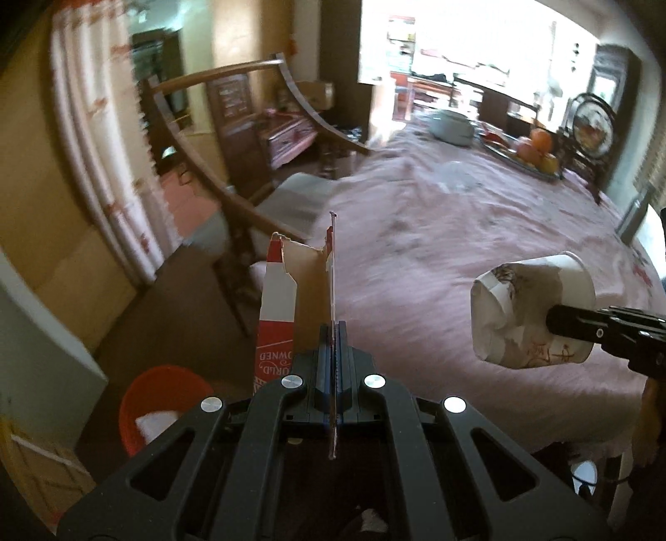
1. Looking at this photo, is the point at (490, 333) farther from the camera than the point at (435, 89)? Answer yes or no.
No.
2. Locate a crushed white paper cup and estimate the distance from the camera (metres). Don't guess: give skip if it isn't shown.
(529, 312), 0.121 meters
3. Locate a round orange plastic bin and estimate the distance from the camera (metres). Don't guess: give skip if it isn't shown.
(160, 406), 0.341 meters
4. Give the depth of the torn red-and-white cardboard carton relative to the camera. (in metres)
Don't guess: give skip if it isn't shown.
0.122 meters.
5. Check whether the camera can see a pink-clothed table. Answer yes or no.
Yes.
